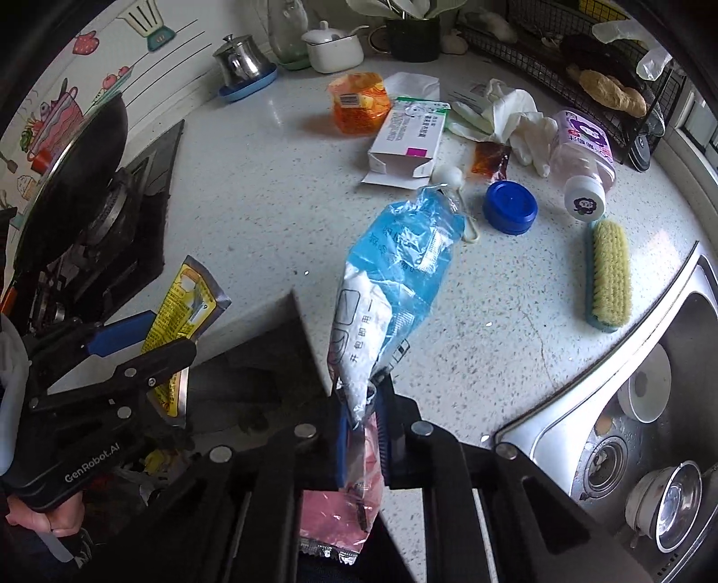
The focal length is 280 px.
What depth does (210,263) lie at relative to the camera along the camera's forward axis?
23.6cm

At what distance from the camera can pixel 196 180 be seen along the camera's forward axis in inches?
11.50

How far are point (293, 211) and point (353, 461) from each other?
0.215m

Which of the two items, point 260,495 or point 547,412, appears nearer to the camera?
point 260,495

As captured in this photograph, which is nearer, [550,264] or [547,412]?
[547,412]

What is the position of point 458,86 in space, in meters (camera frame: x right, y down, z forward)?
(0.141, -0.314, 0.282)

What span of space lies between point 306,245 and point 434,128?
167 mm

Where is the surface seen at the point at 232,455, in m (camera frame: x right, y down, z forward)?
(-0.037, 0.043, 0.063)

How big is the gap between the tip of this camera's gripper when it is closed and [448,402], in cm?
7.2

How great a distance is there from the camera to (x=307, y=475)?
62 millimetres

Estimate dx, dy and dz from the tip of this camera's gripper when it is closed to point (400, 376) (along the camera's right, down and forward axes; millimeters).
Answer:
(26, 11, 46)

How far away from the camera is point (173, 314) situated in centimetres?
13.6

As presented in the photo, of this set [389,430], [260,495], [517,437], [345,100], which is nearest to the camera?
[260,495]

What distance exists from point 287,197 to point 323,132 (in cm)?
10.7

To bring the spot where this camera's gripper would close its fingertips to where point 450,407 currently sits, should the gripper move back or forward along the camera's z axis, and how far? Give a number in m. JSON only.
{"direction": "forward", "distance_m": 0.034}

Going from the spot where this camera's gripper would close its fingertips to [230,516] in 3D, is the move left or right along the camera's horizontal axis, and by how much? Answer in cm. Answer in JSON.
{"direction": "left", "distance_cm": 3.4}

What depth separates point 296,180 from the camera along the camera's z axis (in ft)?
0.827

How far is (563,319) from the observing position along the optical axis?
16.6cm

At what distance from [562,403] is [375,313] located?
0.533 feet

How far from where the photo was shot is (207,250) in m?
0.243

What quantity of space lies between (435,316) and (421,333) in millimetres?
16

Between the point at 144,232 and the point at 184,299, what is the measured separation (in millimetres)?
249

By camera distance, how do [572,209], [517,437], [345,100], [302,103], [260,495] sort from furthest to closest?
[302,103] > [345,100] > [572,209] > [517,437] > [260,495]

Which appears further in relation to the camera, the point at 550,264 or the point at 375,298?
the point at 550,264

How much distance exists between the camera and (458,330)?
0.179 m

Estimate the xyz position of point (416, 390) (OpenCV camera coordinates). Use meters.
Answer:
(0.036, 0.056, 0.171)

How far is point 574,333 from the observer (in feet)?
0.527
